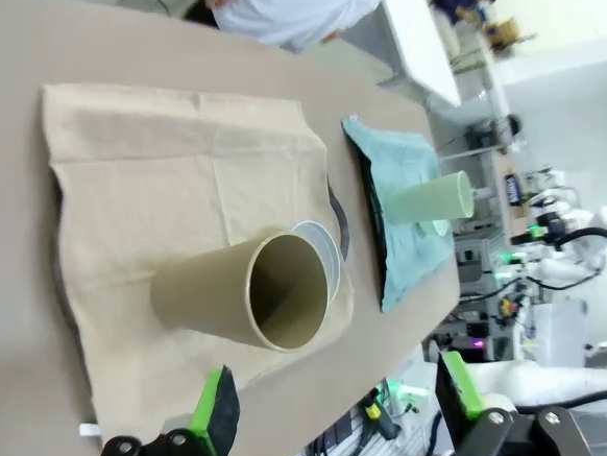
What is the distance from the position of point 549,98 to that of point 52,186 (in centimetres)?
498.7

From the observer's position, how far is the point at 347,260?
0.62m

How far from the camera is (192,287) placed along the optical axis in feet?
0.93

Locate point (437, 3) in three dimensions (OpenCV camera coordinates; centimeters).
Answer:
(134.4, -228.9, 322.1)

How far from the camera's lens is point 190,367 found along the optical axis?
356 millimetres

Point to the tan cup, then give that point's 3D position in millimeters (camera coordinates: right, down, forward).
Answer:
(242, 291), at (-39, 40, 235)

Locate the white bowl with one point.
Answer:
[320, 252]

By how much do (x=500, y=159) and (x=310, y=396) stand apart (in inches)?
88.77

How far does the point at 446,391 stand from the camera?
4.40 inches

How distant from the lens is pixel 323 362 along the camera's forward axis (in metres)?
0.54

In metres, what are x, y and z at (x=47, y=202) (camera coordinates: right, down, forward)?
(-0.226, -0.023, 0.281)

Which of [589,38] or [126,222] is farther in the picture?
[589,38]

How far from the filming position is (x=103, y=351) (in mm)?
295

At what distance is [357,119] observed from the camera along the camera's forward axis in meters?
0.71

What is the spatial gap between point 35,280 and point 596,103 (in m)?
5.37

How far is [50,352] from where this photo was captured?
0.26 metres

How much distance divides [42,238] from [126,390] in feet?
0.51

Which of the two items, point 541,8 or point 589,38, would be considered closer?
point 589,38

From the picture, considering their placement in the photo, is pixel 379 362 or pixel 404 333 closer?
pixel 379 362
